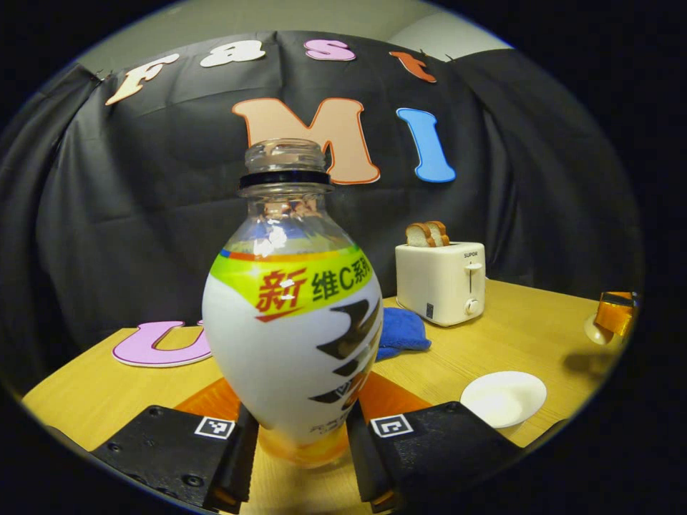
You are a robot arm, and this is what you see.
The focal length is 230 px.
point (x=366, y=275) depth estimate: 8.1 centimetres
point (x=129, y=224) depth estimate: 47.2 centimetres
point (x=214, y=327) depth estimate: 6.4 centimetres
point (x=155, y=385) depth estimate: 21.7 centimetres
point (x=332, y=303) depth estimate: 6.6 centimetres
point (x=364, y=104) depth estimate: 60.9 centimetres
